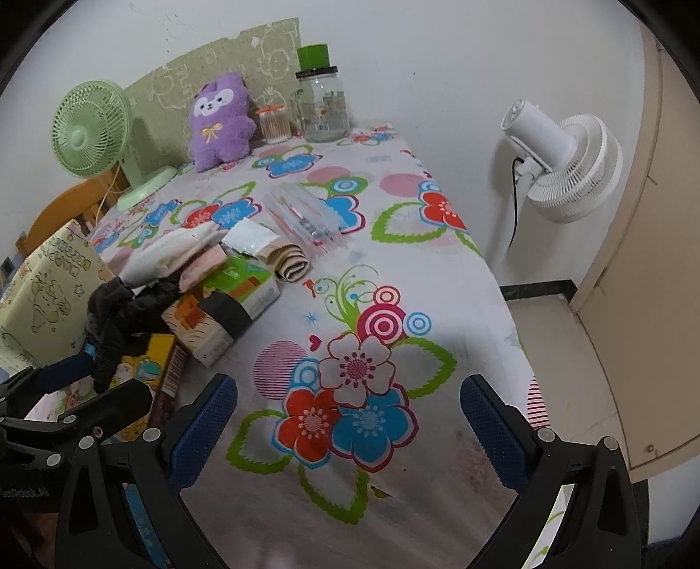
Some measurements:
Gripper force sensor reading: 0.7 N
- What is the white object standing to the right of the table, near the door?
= It is an electric fan.
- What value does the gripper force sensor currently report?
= The gripper force sensor reports 0.7 N.
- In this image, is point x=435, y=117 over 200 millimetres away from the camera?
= yep
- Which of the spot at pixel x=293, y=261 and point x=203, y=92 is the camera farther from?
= point x=203, y=92
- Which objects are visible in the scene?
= Two fans, a plush toy, a jar, boxes, a table with a cloth, a door and a gripper.
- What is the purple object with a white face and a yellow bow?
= It is a plush toy.
